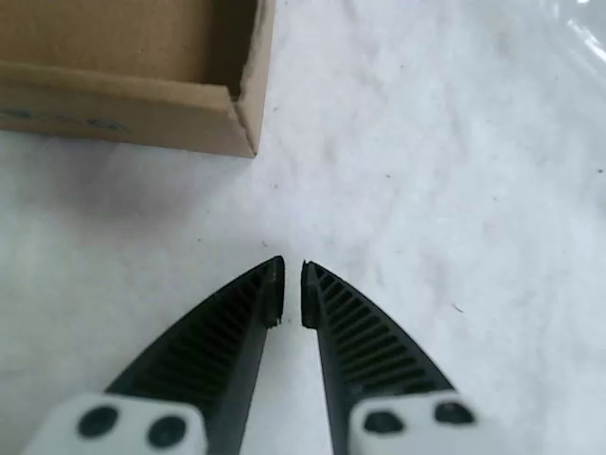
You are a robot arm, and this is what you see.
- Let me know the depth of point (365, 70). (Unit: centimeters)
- 17.9 centimeters or so.
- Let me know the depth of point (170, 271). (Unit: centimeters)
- 16.0 centimeters or so.
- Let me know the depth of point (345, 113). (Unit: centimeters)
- 17.7 centimeters or so.
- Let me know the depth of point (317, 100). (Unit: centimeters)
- 17.7 centimeters or so.
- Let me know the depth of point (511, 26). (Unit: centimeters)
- 17.4 centimeters or so.
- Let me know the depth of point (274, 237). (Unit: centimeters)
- 16.3 centimeters or so.
